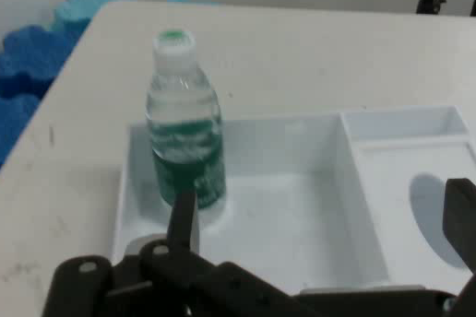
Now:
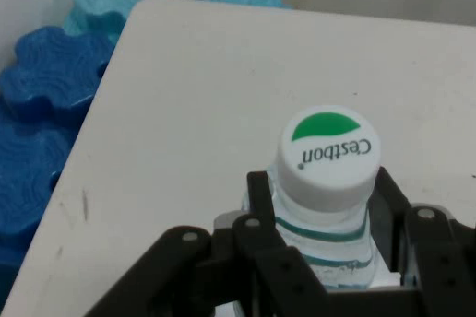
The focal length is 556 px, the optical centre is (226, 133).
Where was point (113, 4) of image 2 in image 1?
[87, 13]
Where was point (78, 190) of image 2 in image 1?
[47, 126]
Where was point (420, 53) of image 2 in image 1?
[329, 31]
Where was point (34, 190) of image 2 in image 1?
[12, 135]
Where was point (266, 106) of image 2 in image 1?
[203, 68]
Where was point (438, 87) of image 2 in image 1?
[341, 51]
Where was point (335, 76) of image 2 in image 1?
[260, 47]
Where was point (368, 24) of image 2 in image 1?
[290, 13]
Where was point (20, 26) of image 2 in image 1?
[8, 28]
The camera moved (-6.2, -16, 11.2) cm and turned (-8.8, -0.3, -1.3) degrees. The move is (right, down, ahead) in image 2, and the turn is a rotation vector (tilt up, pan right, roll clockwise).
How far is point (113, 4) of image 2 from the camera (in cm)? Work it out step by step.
Same point in image 1: (87, 13)
Lens distortion: small
With the camera's turn undone = (87, 13) rotated by (8.8, 0.3, 1.3) degrees = (87, -83)
Shift in y = -83 - 4 = -87 px
Pixels from centre = -83 - 133 = -216 px
Depth = (focal length * move down - pixels from centre * move ahead) / shift = (556 * (-16) - (-216) * 11.2) / (-87) = (-8896 - (-2419.2)) / (-87) = -6476.8 / (-87) = 74.4 cm
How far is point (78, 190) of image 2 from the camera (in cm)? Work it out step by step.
Same point in image 1: (47, 126)
Lens distortion: small
With the camera's turn undone = (47, 126) rotated by (8.8, 0.3, 1.3) degrees = (49, 36)
Shift in y = 36 - 190 = -154 px
Pixels from centre = 36 - 133 = -97 px
Depth = (focal length * move down - pixels from centre * move ahead) / shift = (556 * (-16) - (-97) * 11.2) / (-154) = (-8896 - (-1086.4)) / (-154) = -7809.6 / (-154) = 50.7 cm
